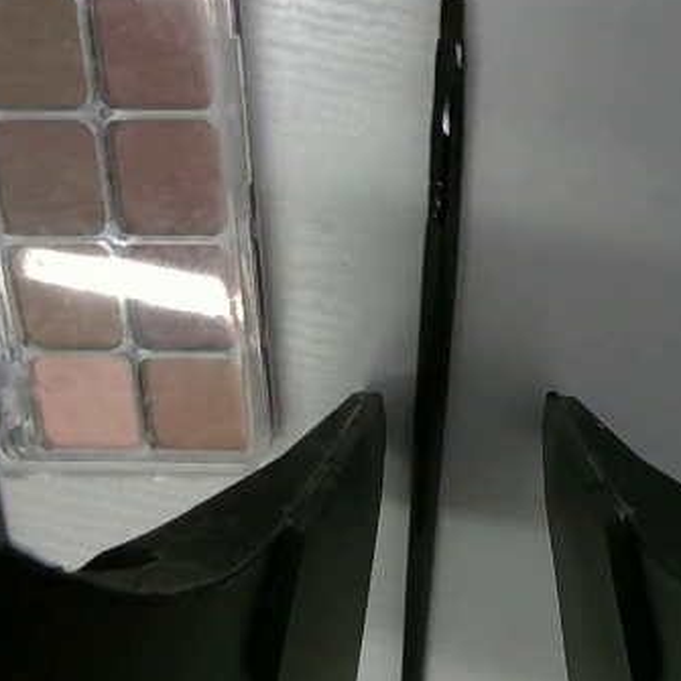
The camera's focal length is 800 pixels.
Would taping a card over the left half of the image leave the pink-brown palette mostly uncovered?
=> no
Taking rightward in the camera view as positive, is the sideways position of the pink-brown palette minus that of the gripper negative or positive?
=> negative
